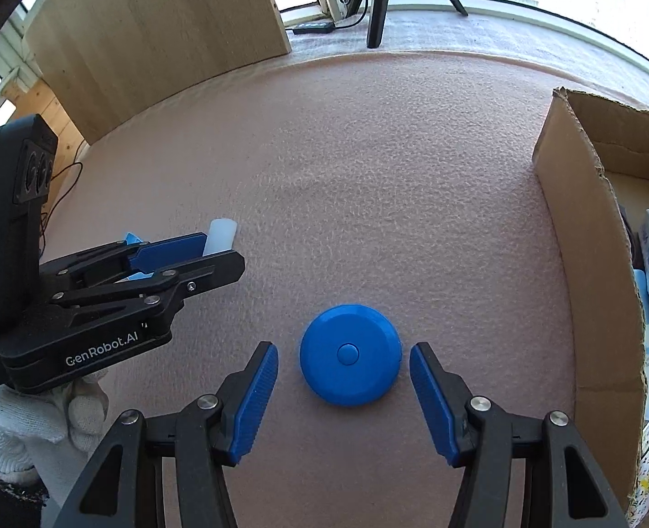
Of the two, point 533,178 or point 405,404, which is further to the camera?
point 533,178

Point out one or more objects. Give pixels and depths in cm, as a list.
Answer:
- open cardboard box (582, 232): 9.4 cm
- pink felt mat (363, 164): 18.2 cm

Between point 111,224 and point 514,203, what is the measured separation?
1.290ft

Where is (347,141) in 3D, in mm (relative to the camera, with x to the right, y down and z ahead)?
(16, -90, 194)

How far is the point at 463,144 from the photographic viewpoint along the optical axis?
167 mm

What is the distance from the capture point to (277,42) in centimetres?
27.8

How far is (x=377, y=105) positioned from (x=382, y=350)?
0.619 feet

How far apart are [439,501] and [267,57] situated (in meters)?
0.47

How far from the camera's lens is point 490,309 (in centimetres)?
12.6

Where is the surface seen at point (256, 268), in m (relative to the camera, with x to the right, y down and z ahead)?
(-0.043, 0.003, 0.175)

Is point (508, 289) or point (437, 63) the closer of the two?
point (508, 289)

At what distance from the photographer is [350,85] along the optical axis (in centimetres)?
22.3

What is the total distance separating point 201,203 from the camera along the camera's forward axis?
21.6 cm

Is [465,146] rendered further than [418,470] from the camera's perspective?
Yes

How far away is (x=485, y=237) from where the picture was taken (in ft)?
0.46

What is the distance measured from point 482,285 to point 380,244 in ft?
0.20

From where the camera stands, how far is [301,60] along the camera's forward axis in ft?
0.90

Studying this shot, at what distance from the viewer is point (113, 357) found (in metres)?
0.08
